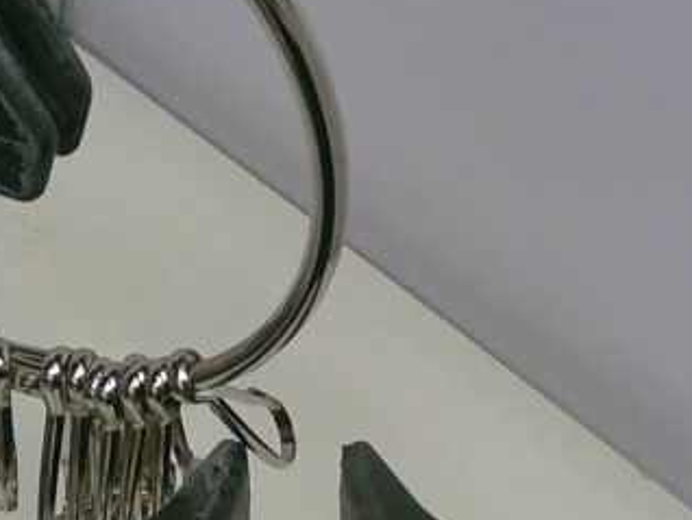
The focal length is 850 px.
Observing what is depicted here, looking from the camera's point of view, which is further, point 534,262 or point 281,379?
point 534,262

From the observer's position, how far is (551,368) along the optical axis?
0.690 metres

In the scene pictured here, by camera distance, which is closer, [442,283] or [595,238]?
[595,238]

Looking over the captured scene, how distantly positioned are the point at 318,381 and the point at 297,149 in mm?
270

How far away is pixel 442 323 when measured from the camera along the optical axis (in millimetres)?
706

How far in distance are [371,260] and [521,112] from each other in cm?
18.9

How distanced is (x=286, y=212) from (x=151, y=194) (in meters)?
0.120

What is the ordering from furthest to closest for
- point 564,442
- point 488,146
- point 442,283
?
point 442,283, point 488,146, point 564,442

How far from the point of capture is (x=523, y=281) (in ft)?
2.258

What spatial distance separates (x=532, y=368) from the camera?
2.289ft

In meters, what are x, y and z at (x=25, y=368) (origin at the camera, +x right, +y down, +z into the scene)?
(-0.052, 0.017, 0.132)

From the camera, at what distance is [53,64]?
0.108m

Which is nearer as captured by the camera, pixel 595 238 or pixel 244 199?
pixel 595 238

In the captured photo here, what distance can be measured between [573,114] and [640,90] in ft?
0.161

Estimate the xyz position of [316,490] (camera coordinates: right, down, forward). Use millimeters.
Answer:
(-18, 142, 509)

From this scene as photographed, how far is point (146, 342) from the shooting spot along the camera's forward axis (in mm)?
564

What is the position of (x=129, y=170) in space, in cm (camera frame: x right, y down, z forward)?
(-18.5, -7.5, 72.7)

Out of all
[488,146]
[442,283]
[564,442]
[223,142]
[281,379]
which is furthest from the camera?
[223,142]

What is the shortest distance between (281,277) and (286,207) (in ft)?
0.343

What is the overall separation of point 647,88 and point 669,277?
133 mm

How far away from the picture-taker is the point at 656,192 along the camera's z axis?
61.5 centimetres

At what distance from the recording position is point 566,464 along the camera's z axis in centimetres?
61.3

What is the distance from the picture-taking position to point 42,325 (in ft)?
1.779
